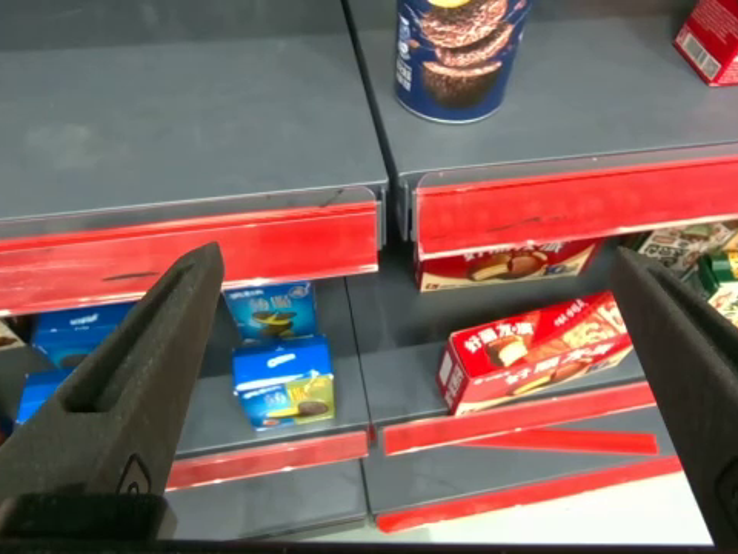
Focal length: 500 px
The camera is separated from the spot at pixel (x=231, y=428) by 60.9 centimetres.
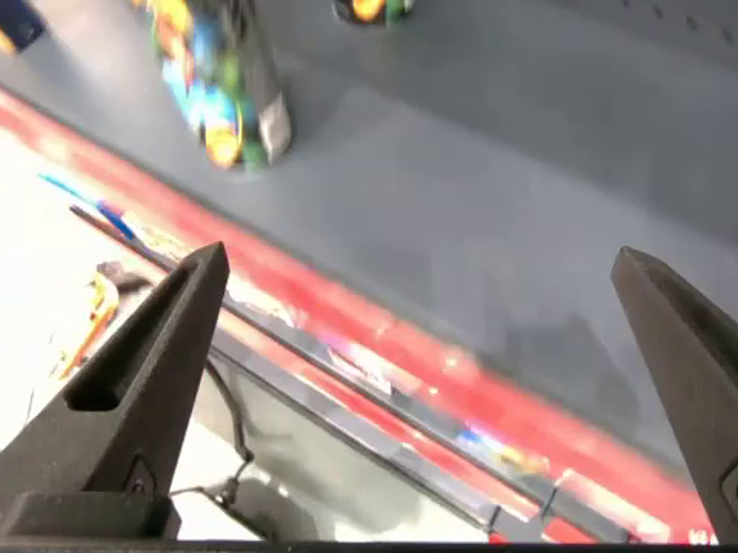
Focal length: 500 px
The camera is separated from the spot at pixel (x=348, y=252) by 32.7 centimetres.
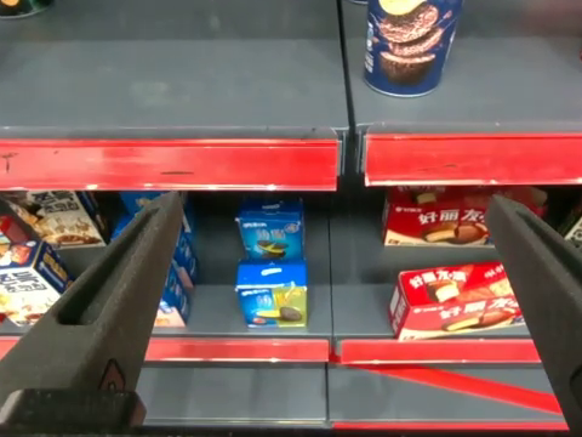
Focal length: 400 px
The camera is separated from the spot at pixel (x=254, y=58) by 36.8 centimetres.
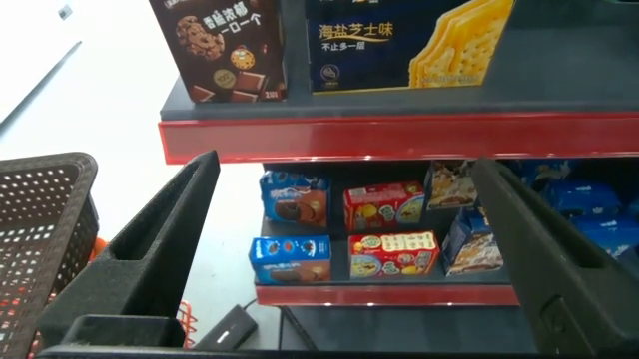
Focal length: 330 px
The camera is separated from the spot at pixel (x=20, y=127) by 168.3 centimetres.
